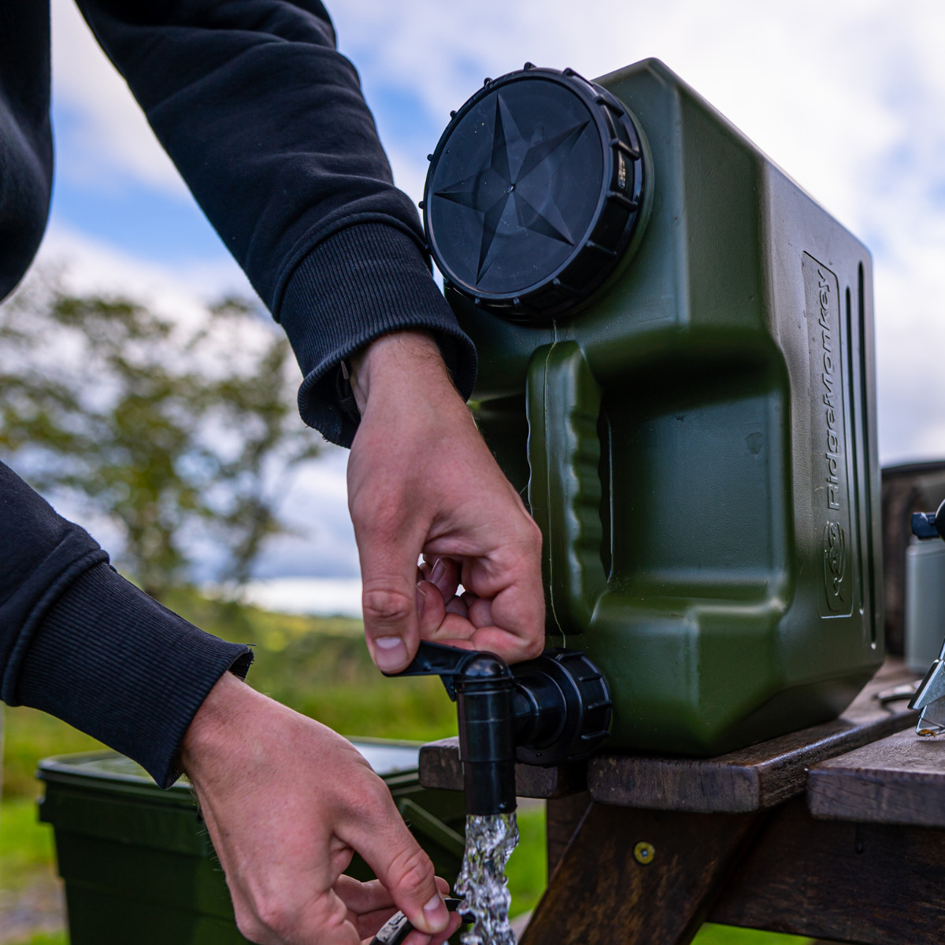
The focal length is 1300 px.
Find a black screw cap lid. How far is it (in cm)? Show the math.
Location: (533, 194)
Edges: (493, 311), (575, 72)
Size in pixels = √((575 - 493)² + (311 - 72)²) = 253 px
True size ≈ 11.8 cm
Distance = focal length × true size / size in pixels = 1300 × 11.8 / 253 = 60.6 cm
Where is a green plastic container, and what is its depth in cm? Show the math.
Location: (702, 442)
Edges: (679, 79), (721, 750)
Size in pixels = √((721 - 679)² + (750 - 79)²) = 672 px
True size ≈ 32.3 cm
Distance = focal length × true size / size in pixels = 1300 × 32.3 / 672 = 62.5 cm
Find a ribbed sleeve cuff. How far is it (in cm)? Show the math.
Location: (124, 668)
Edges: (42, 624), (198, 708)
Size in pixels = √((198 - 42)² + (708 - 624)²) = 177 px
True size ≈ 7.5 cm
Distance = focal length × true size / size in pixels = 1300 × 7.5 / 177 = 55.1 cm
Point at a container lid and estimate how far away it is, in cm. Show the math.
Location: (137, 776)
Edges: (38, 773), (417, 756)
Size in pixels = √((417 - 38)² + (773 - 756)²) = 379 px
True size ≈ 26.5 cm
Distance = focal length × true size / size in pixels = 1300 × 26.5 / 379 = 90.9 cm
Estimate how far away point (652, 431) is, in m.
0.648
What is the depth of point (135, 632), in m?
0.554
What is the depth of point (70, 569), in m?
0.553
